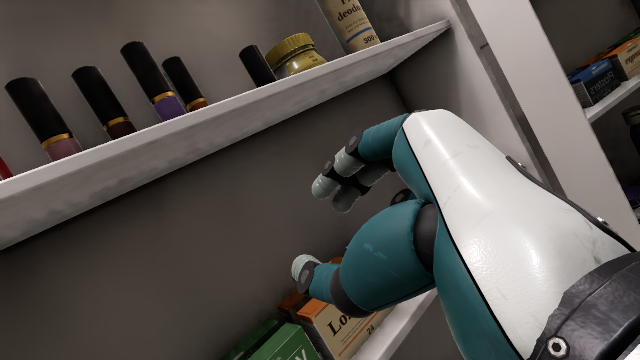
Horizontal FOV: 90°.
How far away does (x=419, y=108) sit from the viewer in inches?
19.89

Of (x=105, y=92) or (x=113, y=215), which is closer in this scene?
(x=105, y=92)

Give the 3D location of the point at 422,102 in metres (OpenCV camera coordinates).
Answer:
(0.159, -0.120, 0.497)

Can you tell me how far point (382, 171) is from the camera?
0.194m

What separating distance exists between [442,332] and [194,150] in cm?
41.0

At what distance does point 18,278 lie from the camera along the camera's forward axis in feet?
0.778

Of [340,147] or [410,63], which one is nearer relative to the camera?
[340,147]

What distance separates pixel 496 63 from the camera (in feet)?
2.062

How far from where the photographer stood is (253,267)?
0.331 meters

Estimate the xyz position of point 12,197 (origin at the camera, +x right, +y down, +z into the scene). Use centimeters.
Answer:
(-14.8, 0.8, 15.4)

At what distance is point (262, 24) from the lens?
1.341 feet

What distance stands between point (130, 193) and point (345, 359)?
9.19 inches

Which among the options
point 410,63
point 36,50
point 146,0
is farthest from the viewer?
point 410,63

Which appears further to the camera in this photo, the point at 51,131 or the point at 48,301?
the point at 48,301

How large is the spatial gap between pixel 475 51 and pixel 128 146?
16.23 inches

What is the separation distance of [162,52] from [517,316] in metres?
0.373

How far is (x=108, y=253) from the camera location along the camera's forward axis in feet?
0.884

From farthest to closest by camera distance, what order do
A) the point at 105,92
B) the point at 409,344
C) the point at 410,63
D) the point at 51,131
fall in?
the point at 410,63 → the point at 409,344 → the point at 105,92 → the point at 51,131

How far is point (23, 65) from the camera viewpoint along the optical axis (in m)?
0.268

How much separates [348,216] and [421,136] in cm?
29.9

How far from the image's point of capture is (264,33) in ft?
1.336

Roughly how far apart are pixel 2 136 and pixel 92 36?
118 millimetres

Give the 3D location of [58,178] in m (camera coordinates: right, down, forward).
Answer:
(-0.134, -0.001, 0.164)
